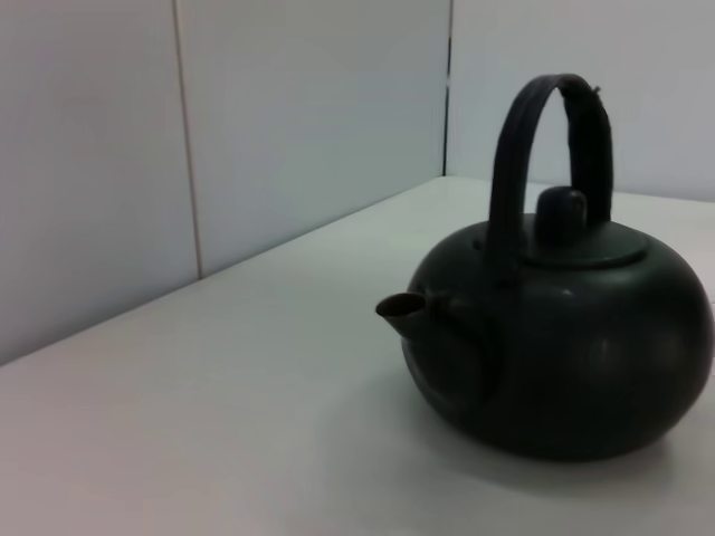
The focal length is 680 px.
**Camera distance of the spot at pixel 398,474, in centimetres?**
Somewhere near 28.8 cm.

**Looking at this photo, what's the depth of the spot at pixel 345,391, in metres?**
0.352 m, roughly.

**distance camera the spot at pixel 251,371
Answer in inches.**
Roughly 14.7 in from the viewpoint.

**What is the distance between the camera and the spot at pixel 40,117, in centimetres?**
I'd say 38.6 cm.

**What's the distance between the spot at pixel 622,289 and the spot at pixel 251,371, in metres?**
Just about 0.199 m.

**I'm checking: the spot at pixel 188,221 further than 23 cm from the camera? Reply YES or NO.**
YES.

